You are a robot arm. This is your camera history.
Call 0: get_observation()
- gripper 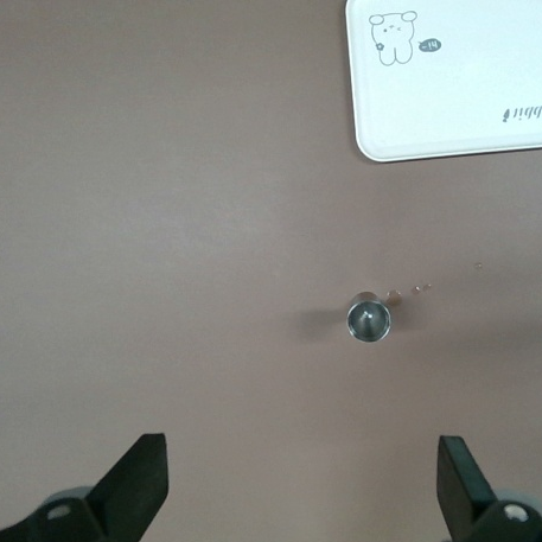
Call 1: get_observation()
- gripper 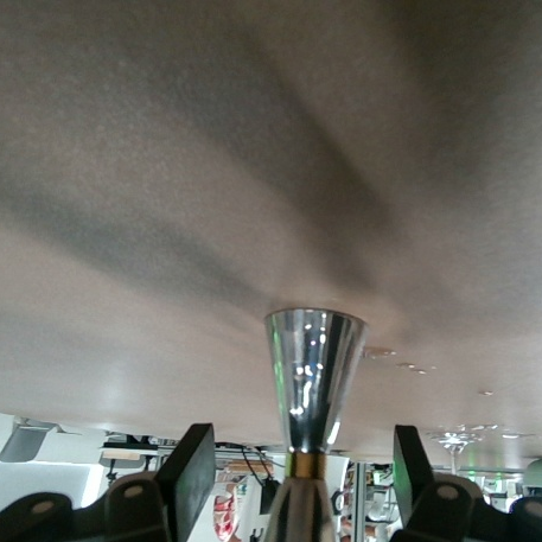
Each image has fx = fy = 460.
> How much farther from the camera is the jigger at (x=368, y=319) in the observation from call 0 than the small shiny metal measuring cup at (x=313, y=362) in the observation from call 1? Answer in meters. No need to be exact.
0.34
